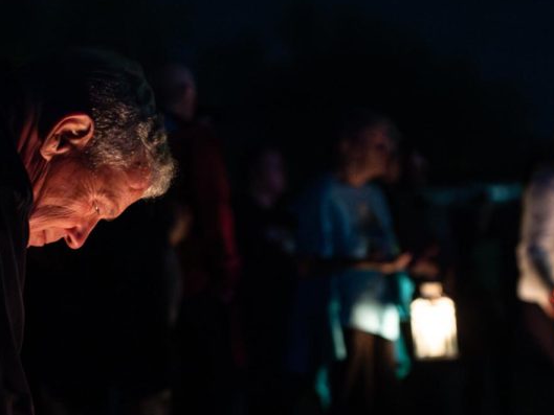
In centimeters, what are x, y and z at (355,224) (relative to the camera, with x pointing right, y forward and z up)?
(35, 818, -8)

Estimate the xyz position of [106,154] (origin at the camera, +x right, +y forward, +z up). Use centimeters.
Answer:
(-28, 293, 9)

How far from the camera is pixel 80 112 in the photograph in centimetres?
288

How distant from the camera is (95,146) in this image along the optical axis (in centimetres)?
292

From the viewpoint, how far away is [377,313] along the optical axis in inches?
319

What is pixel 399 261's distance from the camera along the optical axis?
8.16 metres

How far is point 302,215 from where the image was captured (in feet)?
27.3

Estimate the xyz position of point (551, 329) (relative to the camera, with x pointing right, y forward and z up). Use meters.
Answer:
(1.29, 8.61, -0.58)

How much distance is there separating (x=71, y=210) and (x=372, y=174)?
208 inches

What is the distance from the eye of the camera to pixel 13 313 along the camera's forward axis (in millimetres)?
2654

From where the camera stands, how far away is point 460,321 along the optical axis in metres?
11.4

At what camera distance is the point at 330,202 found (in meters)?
8.20

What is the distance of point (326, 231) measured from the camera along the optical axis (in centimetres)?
821
